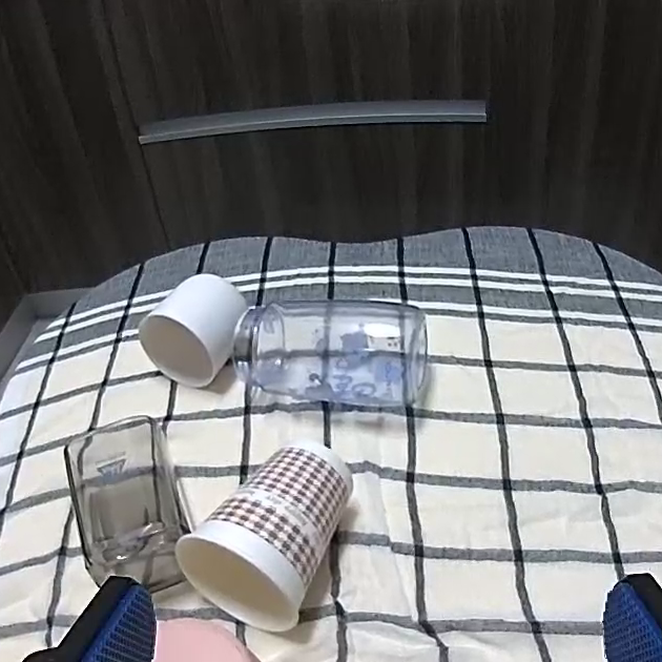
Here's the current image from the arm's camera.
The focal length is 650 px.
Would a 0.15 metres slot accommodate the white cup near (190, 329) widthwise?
Yep.

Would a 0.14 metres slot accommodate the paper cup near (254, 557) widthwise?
Yep.

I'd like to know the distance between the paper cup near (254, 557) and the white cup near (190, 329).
0.193 metres.

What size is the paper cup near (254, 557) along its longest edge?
0.102 metres.

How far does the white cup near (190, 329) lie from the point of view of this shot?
0.429 metres.

